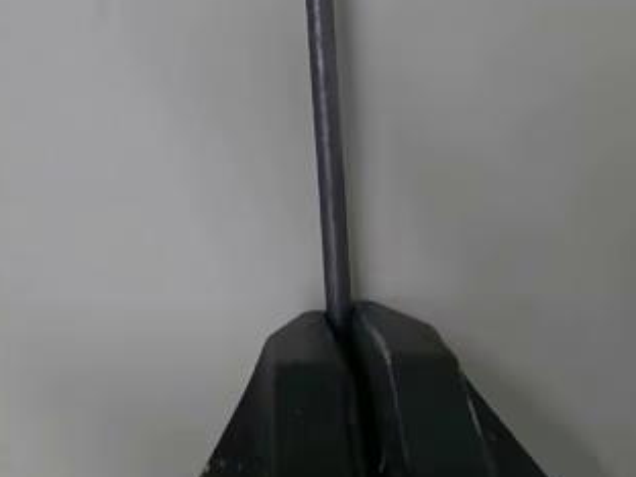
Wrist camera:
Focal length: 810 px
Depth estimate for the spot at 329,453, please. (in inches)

2.7 inches, roughly.

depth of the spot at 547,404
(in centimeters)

It's roughly 10.8 centimeters from the lens.

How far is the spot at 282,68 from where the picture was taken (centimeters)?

Close to 10.8 centimeters.

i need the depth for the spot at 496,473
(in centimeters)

6.7 centimeters, roughly.

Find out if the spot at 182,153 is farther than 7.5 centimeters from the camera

yes

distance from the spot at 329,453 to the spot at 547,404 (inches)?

2.0 inches or so.

